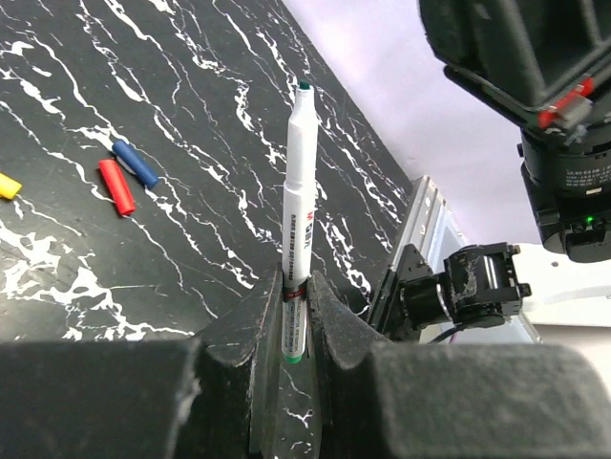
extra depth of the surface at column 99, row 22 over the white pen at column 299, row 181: 214 millimeters
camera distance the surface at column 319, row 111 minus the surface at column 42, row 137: 265 millimeters
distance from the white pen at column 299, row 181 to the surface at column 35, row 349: 83 millimeters
